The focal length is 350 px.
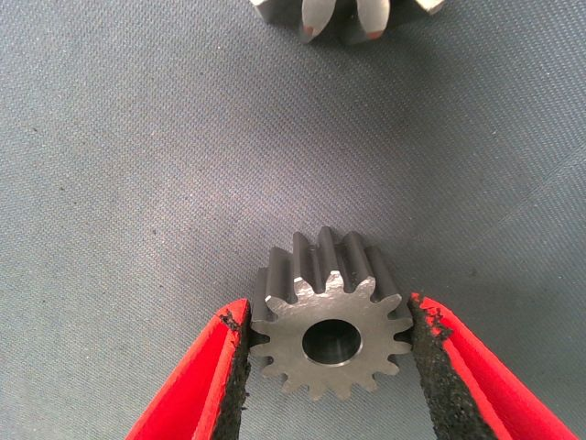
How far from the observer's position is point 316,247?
10.4 centimetres

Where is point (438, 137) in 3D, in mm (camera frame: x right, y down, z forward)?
(38, -21, 96)

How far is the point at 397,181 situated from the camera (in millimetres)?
101

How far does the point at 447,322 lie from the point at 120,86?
98mm

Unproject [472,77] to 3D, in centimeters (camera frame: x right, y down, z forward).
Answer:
(4.5, -3.6, 9.0)

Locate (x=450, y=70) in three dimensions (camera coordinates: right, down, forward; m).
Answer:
(0.039, -0.037, 0.089)

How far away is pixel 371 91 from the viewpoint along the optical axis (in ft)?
0.299

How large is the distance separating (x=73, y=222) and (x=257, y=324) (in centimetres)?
6.6

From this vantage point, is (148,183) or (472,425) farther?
(148,183)

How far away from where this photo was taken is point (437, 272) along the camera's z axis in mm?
113

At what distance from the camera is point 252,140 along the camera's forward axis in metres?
0.096

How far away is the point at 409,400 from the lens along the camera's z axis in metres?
0.136

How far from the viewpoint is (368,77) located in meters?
0.090

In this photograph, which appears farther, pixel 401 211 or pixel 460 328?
pixel 401 211

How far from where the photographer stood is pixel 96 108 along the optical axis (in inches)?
3.62

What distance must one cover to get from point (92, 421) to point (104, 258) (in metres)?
0.075

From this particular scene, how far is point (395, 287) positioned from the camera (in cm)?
8.3

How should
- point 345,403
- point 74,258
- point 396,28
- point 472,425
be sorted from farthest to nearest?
point 345,403 > point 74,258 > point 396,28 > point 472,425

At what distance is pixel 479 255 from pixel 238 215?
0.250ft

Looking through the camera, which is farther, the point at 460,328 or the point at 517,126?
the point at 517,126

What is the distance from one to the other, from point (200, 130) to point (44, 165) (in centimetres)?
4.5

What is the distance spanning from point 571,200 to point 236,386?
0.108 metres

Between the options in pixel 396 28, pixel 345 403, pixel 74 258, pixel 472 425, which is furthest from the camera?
pixel 345 403
